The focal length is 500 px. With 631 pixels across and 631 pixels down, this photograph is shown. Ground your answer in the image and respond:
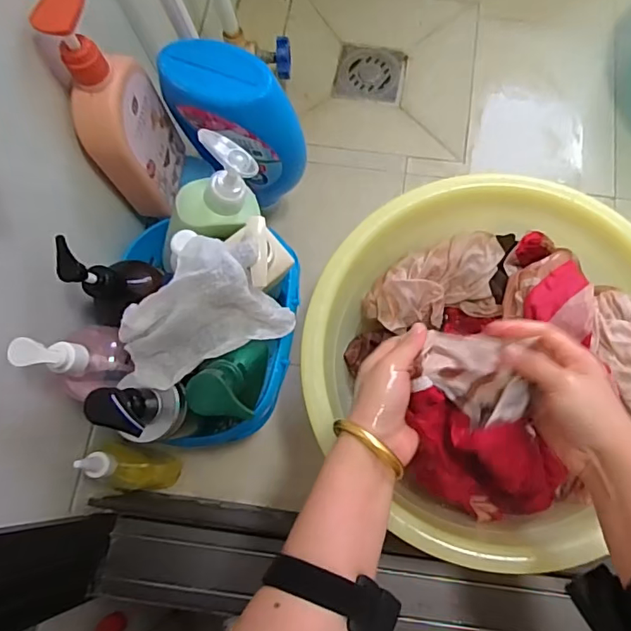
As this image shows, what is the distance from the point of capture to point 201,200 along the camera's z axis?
509 mm

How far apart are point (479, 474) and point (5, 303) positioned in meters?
0.44

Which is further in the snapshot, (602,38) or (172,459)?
(602,38)

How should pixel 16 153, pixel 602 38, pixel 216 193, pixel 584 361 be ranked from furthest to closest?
pixel 602 38 → pixel 216 193 → pixel 16 153 → pixel 584 361

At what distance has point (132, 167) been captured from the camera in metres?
0.54

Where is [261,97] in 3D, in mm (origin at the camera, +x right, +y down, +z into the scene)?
(-48, -206, 500)

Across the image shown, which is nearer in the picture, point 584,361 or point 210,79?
point 584,361

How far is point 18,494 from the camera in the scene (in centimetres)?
44.6

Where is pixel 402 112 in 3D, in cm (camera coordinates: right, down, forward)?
(13.7, -30.7, 77.1)

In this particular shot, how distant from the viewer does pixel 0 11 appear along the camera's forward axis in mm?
399

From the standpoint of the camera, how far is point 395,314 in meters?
0.56

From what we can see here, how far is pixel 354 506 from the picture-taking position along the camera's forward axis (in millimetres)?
334

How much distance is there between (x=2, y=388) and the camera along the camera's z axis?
42.2 centimetres

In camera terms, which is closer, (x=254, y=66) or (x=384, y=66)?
(x=254, y=66)

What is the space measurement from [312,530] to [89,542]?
306 millimetres

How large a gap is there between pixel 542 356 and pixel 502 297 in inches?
6.04

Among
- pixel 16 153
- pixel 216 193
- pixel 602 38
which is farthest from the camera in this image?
pixel 602 38

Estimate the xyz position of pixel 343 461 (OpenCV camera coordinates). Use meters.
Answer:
(0.022, 0.104, 0.350)

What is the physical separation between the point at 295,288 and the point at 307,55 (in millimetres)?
450

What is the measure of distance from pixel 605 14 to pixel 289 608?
928 millimetres

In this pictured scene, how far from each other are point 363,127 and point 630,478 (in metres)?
0.61

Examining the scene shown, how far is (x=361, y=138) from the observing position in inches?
29.76

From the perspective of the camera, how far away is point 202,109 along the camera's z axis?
1.694 ft
